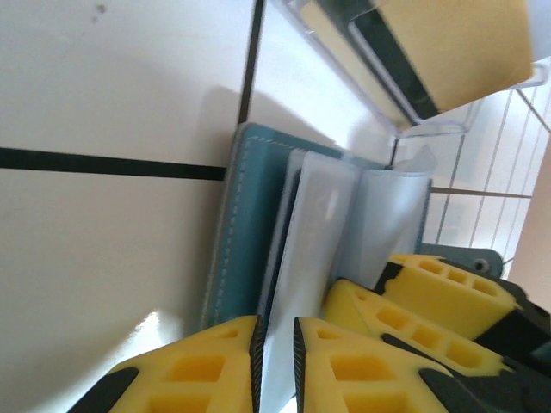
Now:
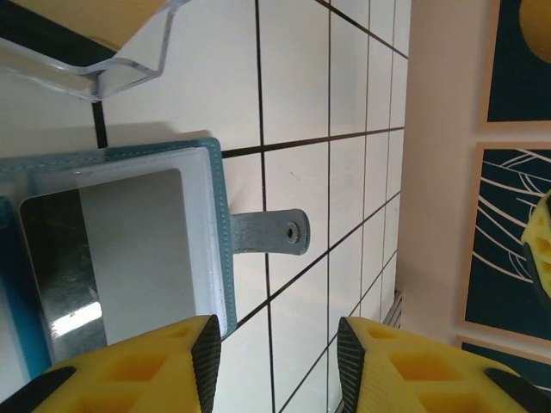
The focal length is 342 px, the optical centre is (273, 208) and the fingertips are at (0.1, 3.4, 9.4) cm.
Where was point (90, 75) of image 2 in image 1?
[413, 124]
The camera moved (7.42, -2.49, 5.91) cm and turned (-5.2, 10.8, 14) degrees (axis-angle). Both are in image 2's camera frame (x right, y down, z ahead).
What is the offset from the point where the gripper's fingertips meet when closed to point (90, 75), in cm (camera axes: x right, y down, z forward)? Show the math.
Same point in image 1: (413, 124)
Lens distortion: small
Corrected for the turn = (413, 124) rotated by (5.2, -10.8, -14) degrees = (319, 72)
Shift in x = 319 − 90 = 229 px
Pixels from centre = 319 − 273 = 46 px
Depth = (focal length × move right − pixels from centre × move ahead) / shift = (342 × 7.42 − 46 × 5.91) / 229 = (2537.64 − 271.86) / 229 = 2265.78 / 229 = 9.9 cm
Right of the camera = (x − centre x) × depth / focal length = (90 − 273) × 9.9 / 342 = -5.3 cm
Down from the camera = (y − centre y) × depth / focal length = (75 − 208) × 9.9 / 342 = -3.9 cm
From the fingertips = (right, down, depth) − fingertips = (-5.3, -3.9, 9.9) − (0.1, 3.4, 9.4) = (-5.4, -7.3, 0.5) cm
Between the fingers? no
